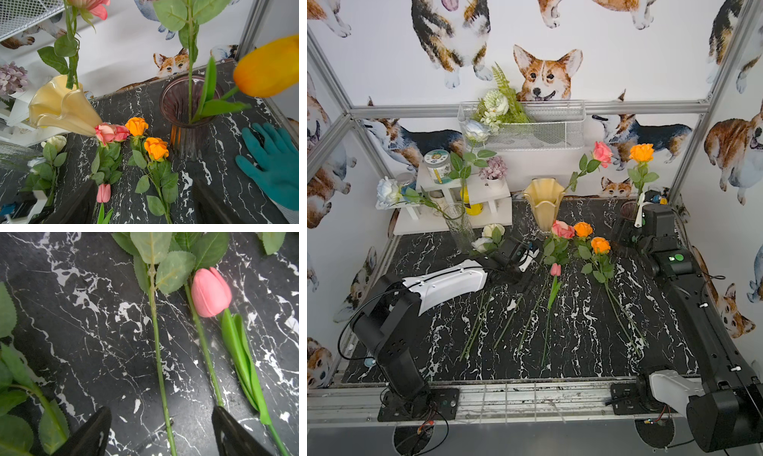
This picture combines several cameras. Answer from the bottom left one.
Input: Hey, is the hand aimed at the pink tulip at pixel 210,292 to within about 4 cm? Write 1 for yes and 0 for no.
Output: 0
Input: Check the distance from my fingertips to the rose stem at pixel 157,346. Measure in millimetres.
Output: About 68 mm.
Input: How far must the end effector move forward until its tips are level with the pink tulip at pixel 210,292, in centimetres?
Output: About 6.6 cm.
